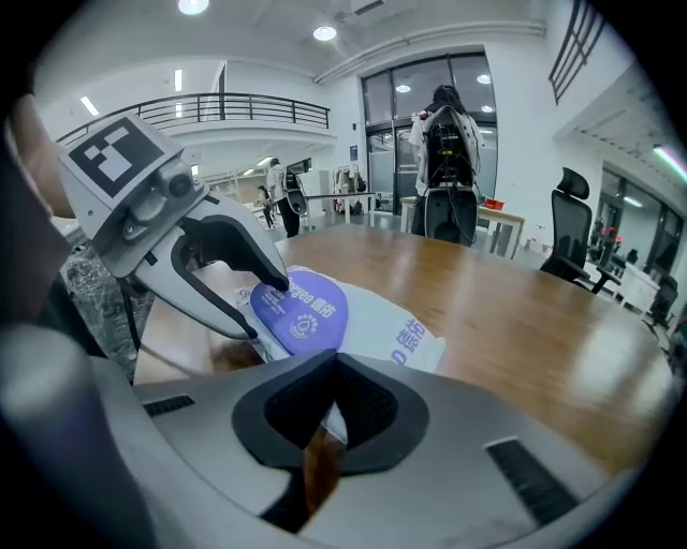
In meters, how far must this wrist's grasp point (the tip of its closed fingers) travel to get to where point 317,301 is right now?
0.05

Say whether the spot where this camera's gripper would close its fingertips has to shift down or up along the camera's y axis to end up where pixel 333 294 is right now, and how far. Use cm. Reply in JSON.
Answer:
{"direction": "up", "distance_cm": 3.3}

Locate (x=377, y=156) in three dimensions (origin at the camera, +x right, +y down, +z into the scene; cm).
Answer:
(101.2, -311.7, 372.5)

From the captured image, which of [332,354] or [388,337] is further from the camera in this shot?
[388,337]

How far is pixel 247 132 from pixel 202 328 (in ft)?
14.43

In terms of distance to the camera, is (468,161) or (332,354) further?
(468,161)

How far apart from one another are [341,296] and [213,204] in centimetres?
14.2

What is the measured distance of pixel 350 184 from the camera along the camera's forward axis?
158.35 inches

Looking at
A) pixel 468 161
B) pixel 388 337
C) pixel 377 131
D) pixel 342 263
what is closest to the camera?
pixel 388 337

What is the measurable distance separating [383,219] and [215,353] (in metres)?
3.96

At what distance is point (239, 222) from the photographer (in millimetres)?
128

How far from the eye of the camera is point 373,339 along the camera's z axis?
0.12 metres

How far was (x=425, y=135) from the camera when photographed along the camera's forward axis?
65.0 centimetres

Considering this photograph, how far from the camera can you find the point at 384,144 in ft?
11.32

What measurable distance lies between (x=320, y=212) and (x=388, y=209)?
1.92 meters

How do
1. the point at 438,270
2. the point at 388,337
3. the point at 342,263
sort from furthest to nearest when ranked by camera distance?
the point at 342,263 → the point at 438,270 → the point at 388,337

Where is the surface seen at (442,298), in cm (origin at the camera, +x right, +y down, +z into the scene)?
(12.7, 3.2, 17.8)

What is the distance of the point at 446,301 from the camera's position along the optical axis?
172 millimetres

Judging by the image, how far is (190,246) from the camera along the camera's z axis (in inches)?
4.30

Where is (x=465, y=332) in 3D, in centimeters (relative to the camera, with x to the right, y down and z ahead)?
(12.3, 5.9, 12.9)

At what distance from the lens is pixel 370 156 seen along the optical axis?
3835 mm

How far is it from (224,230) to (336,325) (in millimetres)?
128

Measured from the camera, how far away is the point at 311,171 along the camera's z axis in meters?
4.34

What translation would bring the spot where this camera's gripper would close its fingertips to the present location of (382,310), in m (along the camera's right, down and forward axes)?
(0.042, -0.022, 0.019)

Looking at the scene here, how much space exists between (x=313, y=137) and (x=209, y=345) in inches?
202.55

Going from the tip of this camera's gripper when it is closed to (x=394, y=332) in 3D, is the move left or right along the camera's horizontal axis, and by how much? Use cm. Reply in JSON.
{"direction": "right", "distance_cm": 5.1}
